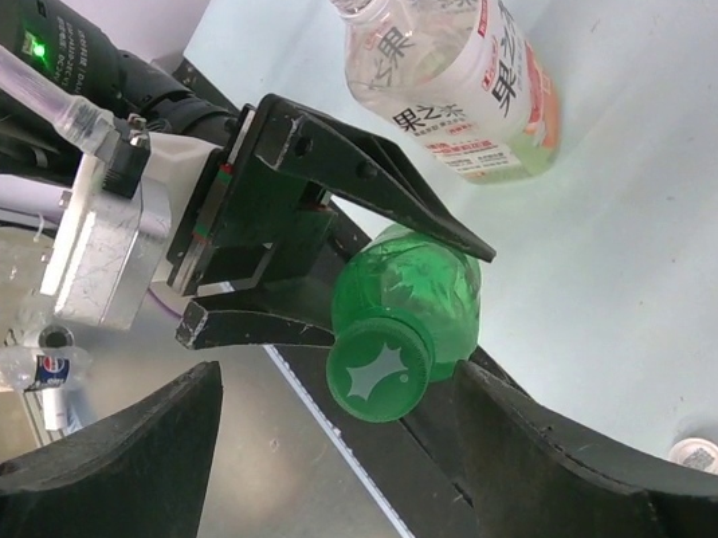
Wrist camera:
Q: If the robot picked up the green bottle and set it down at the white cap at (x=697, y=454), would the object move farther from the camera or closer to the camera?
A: Farther.
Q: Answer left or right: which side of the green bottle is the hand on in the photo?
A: Left.
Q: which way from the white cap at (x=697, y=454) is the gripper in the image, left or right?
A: Left.
